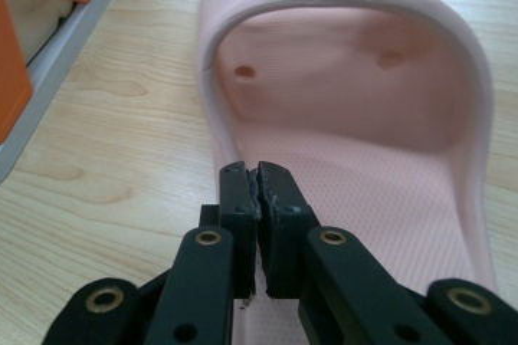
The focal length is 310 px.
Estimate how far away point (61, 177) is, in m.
0.174
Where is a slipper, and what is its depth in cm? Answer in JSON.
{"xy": [344, 84], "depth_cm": 15.4}
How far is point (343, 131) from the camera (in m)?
0.145
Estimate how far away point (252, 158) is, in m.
0.152
